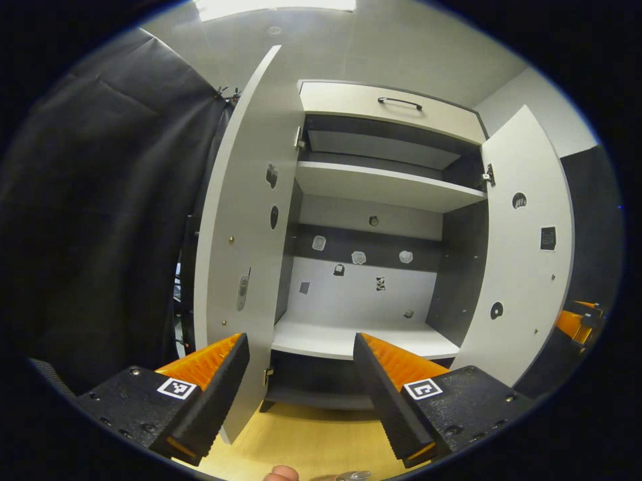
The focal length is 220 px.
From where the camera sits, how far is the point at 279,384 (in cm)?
42.2

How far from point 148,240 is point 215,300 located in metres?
0.52

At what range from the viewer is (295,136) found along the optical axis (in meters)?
0.38

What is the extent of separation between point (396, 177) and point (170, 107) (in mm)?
712

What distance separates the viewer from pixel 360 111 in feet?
1.32

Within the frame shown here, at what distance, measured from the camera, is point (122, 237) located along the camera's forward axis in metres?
0.38

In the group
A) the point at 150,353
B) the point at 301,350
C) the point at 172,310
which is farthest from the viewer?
the point at 172,310

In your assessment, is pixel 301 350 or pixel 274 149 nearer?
pixel 274 149

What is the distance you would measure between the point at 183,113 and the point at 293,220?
585 millimetres

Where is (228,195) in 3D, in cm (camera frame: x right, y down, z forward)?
(-8.2, -4.7, 17.5)

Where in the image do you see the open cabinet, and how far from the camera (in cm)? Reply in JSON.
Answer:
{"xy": [389, 101], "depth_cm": 39.8}

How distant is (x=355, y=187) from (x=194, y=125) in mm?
625

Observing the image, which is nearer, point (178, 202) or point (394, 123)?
point (394, 123)

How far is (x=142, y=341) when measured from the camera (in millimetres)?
441

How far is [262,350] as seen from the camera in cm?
32.7

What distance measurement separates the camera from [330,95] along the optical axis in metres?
0.41

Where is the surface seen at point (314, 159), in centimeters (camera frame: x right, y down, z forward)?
(-1.7, -30.9, 67.1)

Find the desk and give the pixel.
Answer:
(303, 435)

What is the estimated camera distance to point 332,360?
1.874 feet
